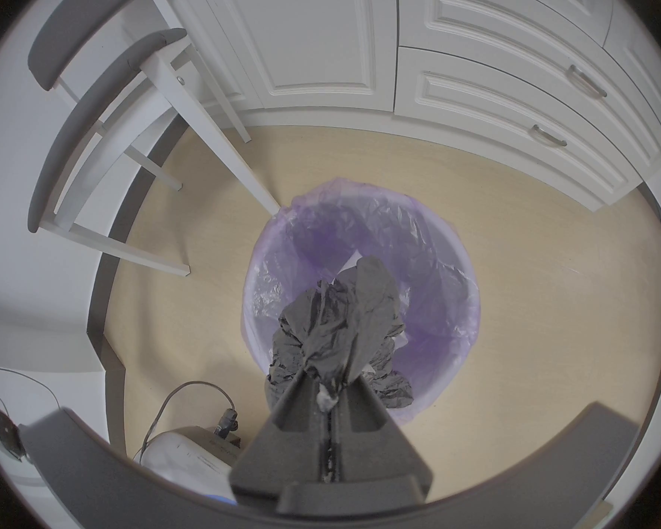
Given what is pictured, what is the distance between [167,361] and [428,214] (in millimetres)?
744

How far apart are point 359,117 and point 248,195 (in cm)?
39.4

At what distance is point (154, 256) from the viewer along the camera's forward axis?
1.228 feet

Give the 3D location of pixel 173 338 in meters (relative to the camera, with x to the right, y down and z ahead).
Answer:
(-0.469, 0.226, 0.457)

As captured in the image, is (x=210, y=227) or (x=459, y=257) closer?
(x=459, y=257)

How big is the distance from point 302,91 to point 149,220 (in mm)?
757

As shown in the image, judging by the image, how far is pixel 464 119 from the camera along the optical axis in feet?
1.11

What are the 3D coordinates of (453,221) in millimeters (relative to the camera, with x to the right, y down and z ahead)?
(292, -100, 406)

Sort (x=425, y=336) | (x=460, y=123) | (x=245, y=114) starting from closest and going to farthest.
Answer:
(x=425, y=336), (x=460, y=123), (x=245, y=114)

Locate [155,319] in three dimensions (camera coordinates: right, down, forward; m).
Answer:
(-0.573, 0.187, 0.483)

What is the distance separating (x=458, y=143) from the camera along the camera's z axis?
421 millimetres

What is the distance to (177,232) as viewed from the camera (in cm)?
54.0

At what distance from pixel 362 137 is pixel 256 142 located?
1.181 feet

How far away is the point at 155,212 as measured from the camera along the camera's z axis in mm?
594

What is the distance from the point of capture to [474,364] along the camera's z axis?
0.33 metres

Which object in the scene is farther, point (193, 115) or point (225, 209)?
point (225, 209)

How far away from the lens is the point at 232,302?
449mm

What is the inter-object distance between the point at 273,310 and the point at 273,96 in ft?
1.96

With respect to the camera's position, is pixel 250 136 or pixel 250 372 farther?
pixel 250 136

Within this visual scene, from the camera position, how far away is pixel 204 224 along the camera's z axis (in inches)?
20.60

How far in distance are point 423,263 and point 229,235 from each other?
0.49m

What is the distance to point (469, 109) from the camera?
308 millimetres

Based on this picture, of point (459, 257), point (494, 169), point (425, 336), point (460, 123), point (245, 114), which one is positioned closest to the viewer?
point (459, 257)
